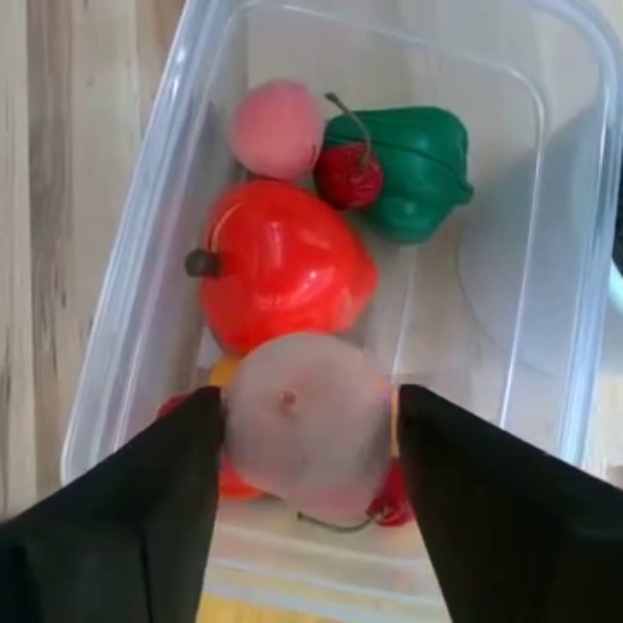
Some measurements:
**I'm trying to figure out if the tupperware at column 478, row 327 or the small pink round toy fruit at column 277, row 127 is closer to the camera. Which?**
The small pink round toy fruit.

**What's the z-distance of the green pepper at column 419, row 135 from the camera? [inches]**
7.5 in.

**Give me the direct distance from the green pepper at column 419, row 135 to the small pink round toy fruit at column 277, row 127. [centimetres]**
5.2 cm.

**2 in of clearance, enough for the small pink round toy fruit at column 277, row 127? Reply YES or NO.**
YES.

